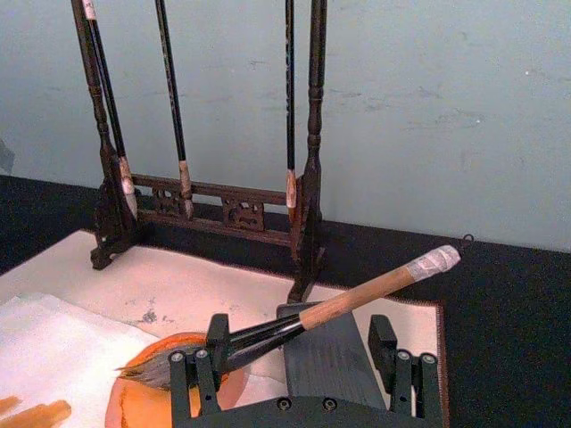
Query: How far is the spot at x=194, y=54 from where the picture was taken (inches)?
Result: I'd say 19.6 in.
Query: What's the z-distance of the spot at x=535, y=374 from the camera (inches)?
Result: Roughly 11.0 in from the viewpoint.
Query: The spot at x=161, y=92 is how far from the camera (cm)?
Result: The depth is 54.4 cm.
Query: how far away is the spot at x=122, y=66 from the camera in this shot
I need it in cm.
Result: Roughly 54.7 cm from the viewpoint.
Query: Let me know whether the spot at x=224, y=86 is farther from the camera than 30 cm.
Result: yes
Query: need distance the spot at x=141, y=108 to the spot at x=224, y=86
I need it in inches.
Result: Best guess: 6.4 in.
